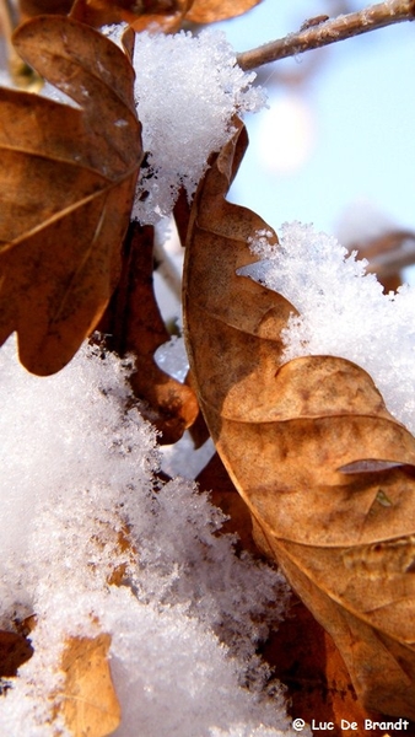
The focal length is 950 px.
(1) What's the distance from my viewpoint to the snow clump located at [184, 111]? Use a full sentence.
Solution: The distance between the lens and the snow clump located at [184, 111] is 16.8 centimeters.
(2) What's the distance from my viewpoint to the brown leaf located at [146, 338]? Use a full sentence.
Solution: The distance between the lens and the brown leaf located at [146, 338] is 17.1 centimeters.
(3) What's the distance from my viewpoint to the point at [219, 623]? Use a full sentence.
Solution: The distance between the lens and the point at [219, 623] is 14.9 centimeters.
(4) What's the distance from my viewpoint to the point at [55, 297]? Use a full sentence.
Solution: The distance between the lens and the point at [55, 297] is 13.9 centimeters.
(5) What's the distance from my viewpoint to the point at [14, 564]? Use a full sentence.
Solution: The distance between the lens and the point at [14, 564] is 14.8 centimeters.
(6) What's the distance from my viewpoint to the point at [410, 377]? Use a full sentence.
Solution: The distance between the lens and the point at [410, 377] is 15.3 centimeters.
